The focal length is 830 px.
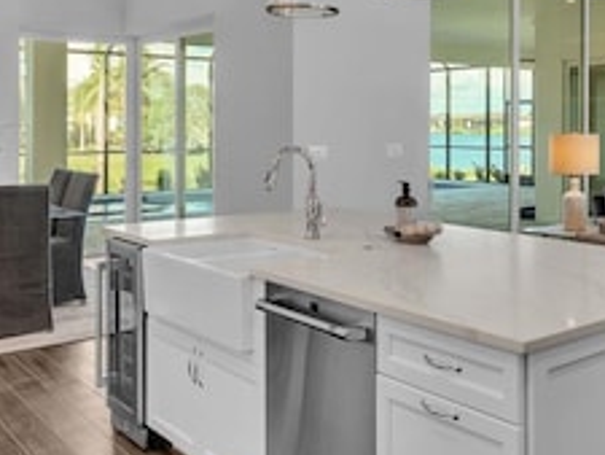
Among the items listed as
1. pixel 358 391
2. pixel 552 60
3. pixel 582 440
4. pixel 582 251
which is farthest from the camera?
pixel 552 60

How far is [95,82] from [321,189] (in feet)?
12.6

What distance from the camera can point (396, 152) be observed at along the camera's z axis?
5.94 metres

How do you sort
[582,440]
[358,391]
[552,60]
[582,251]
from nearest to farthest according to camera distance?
1. [582,440]
2. [358,391]
3. [582,251]
4. [552,60]

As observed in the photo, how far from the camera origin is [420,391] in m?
2.05

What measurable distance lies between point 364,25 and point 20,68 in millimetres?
3708

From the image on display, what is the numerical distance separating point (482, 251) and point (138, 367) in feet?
5.02

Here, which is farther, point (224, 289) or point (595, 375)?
point (224, 289)

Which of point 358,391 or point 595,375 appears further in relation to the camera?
point 358,391

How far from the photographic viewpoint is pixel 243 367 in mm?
2840

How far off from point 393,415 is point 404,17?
4.22 metres

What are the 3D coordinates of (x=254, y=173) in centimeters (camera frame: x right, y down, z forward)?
(-31, -39, 598)

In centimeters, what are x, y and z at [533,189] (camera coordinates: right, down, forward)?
(211, -34, 732)

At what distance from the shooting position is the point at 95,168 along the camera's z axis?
8884 millimetres

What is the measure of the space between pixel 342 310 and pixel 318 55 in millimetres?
3443

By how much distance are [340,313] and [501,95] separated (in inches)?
199

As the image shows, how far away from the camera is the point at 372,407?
2.23 m

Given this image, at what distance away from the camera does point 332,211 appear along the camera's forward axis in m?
4.37

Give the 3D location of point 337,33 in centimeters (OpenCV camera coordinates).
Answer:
(25, -131, 556)

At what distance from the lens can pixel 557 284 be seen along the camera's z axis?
2.24 m

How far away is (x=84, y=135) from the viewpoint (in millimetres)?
8785

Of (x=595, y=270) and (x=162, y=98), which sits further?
(x=162, y=98)

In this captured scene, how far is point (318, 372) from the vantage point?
2.45 m
